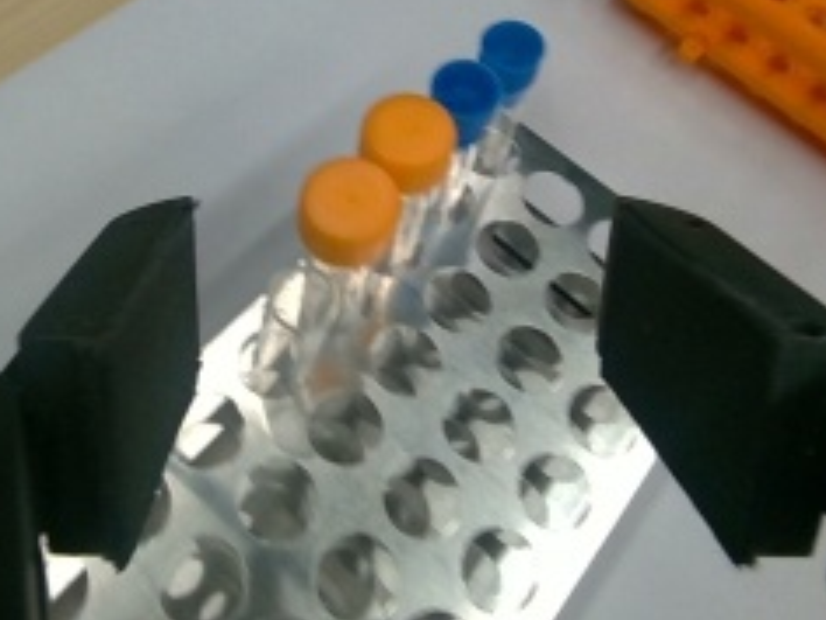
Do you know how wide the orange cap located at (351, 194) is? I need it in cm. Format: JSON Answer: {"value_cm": 2.0}
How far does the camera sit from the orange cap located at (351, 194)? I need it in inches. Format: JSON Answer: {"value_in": 6.1}
